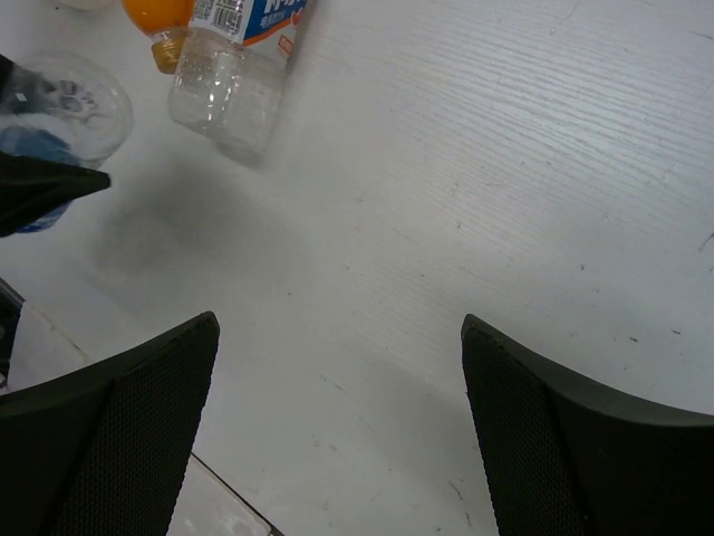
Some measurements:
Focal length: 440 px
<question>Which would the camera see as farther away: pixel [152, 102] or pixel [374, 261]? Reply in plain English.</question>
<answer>Between pixel [152, 102] and pixel [374, 261], the object deeper in the scene is pixel [152, 102].</answer>
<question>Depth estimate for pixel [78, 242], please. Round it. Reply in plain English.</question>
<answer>Seen from the camera, pixel [78, 242] lies at a depth of 0.48 m.</answer>
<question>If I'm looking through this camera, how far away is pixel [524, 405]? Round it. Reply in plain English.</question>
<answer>From where the picture was taken, pixel [524, 405] is about 0.09 m away.</answer>
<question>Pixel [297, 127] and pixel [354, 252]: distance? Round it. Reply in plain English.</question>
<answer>Pixel [297, 127] and pixel [354, 252] sit about 0.11 m from each other.</answer>
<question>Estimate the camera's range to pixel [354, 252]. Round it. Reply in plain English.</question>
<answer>The camera sees pixel [354, 252] at a depth of 0.34 m.</answer>
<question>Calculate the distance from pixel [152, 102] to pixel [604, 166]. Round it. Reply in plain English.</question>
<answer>The vector from pixel [152, 102] to pixel [604, 166] has a length of 0.39 m.</answer>
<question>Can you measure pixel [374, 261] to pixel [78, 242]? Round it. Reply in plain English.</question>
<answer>Between pixel [374, 261] and pixel [78, 242], the distance is 0.36 m.</answer>
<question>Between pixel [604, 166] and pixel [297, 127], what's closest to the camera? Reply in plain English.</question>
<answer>Depth-wise, of pixel [604, 166] and pixel [297, 127], the nearer is pixel [604, 166].</answer>
